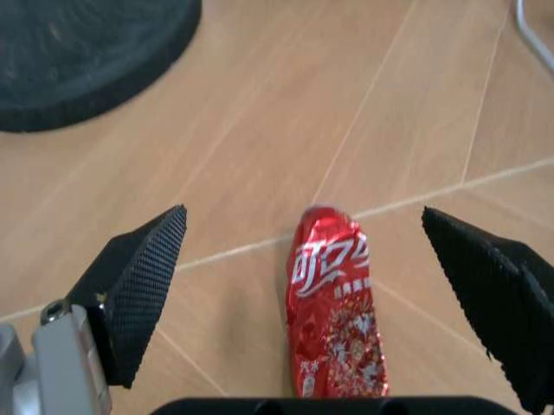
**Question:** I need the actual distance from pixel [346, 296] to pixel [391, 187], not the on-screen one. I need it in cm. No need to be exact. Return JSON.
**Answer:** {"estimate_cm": 15}

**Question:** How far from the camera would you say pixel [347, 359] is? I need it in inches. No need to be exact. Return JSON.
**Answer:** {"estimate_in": 9}

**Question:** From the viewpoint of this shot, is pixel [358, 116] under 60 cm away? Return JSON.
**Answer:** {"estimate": true}

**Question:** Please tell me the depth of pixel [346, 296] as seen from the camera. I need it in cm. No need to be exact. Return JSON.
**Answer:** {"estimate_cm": 24}

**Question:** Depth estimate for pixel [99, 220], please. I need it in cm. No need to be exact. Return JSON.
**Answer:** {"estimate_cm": 33}

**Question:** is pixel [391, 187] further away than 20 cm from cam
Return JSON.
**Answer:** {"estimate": true}

